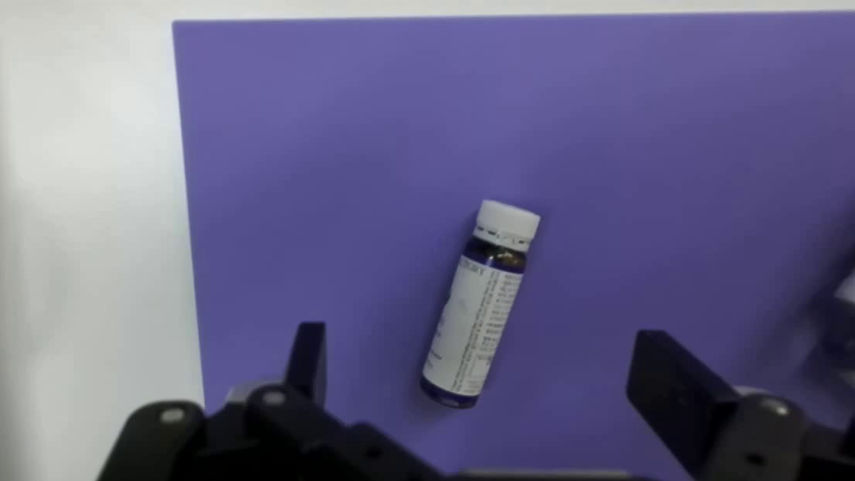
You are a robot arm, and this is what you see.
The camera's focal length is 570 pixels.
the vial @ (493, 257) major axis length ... 8.1 centimetres.
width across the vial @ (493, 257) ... 2.3 centimetres.
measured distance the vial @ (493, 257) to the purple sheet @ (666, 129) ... 8.3 centimetres.
